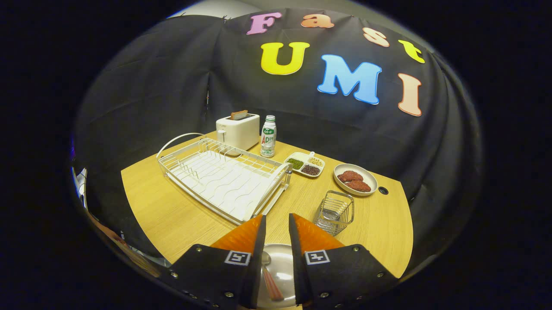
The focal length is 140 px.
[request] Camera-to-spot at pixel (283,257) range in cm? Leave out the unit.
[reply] 21.8
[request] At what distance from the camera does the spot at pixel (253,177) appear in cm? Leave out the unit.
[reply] 46.2
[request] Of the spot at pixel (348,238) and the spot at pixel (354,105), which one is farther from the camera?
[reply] spot at pixel (354,105)
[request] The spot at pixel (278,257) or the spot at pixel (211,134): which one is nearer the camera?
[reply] spot at pixel (278,257)
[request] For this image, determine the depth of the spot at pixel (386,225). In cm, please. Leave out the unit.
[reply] 29.3
